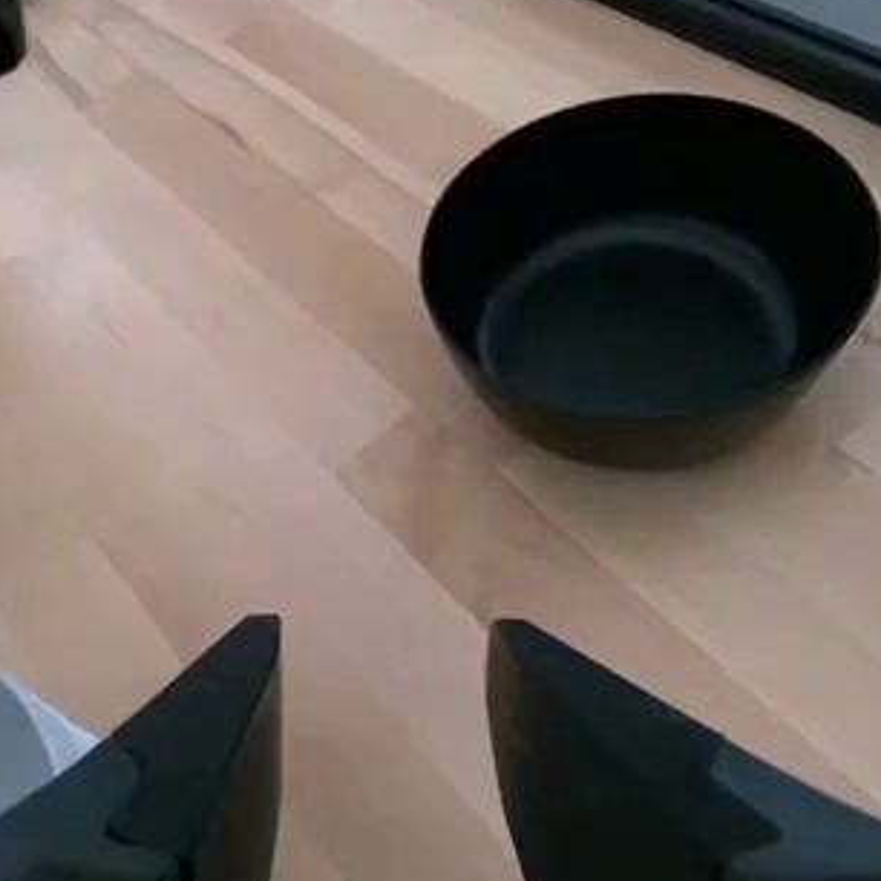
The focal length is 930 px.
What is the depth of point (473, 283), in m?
0.39
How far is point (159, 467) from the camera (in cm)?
41.3
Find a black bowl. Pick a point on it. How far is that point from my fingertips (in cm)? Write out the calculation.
Where the fingertips would meet: at (408, 660), depth ≈ 10.9 cm
Black bowl: at (652, 257), depth ≈ 40.1 cm
Ahead = object depth - fingertip depth = 40.1 - 10.9 = 29.2 cm
Right of the fingertips ≈ 13.4 cm
Down from the fingertips ≈ -12.4 cm
Straight-line distance = √(ahead² + right² + down²) = √(29.2² + 13.4² + (-12.4)²) = 34.4 cm
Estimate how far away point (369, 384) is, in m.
0.41
